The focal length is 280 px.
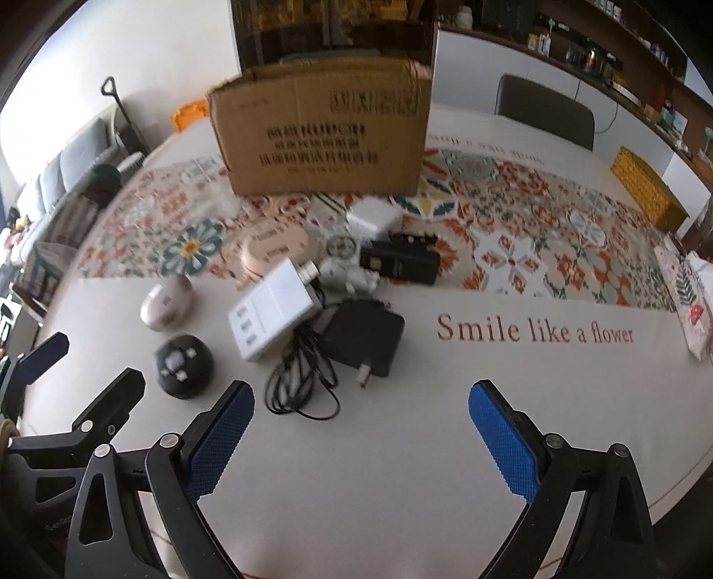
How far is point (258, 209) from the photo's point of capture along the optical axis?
305 mm

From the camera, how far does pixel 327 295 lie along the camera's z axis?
23.6 cm

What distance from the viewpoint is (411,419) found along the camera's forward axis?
0.608 feet

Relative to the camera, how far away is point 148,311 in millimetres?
202

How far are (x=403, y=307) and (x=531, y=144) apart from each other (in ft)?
1.793

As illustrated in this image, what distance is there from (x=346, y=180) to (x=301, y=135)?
78 mm

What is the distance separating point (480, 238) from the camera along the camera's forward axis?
0.278m

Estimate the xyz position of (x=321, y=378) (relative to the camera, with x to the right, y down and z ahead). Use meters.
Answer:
(-0.028, 0.051, 0.190)

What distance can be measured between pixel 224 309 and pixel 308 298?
0.103 m

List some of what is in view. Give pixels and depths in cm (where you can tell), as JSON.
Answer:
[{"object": "silver egg-shaped charger", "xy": [166, 302], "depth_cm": 20.6}, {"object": "patterned runner", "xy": [535, 223], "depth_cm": 29.8}, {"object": "pink round hub", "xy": [274, 254], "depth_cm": 21.9}, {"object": "printed bag", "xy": [695, 294]}, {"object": "yellow woven box", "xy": [646, 189]}, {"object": "black power bank", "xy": [401, 261], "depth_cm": 23.1}]

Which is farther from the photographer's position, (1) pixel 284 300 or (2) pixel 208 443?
(1) pixel 284 300

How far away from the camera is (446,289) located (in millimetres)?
243

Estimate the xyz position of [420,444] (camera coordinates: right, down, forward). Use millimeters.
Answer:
(42, 98, 176)

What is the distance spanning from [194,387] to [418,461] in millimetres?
176

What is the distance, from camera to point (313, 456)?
0.171m

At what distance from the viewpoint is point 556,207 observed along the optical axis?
1.058 feet

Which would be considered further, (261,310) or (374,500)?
(261,310)

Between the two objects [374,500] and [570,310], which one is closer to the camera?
[374,500]
